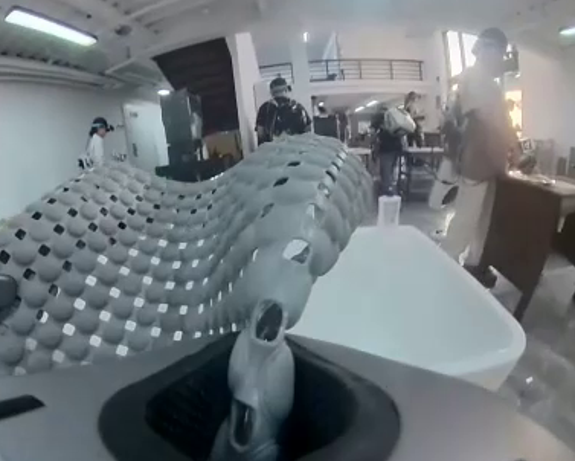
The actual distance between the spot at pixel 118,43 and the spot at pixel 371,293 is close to 403 cm.
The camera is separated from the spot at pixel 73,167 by 256 cm.
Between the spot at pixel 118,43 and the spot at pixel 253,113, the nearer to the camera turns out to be the spot at pixel 118,43.
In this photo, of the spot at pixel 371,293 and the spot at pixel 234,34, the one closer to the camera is the spot at pixel 371,293.
